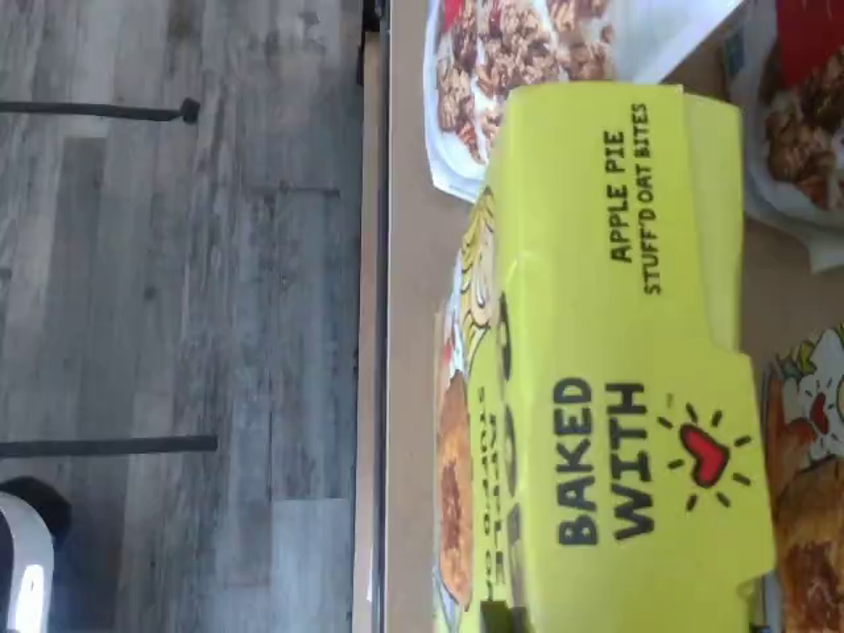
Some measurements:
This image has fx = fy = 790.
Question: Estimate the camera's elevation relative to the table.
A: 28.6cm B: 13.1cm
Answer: A

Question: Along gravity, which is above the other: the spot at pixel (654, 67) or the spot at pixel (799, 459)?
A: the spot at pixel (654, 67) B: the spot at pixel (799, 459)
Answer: A

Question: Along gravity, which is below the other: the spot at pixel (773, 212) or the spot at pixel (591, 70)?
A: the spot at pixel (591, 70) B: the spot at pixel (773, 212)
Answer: B

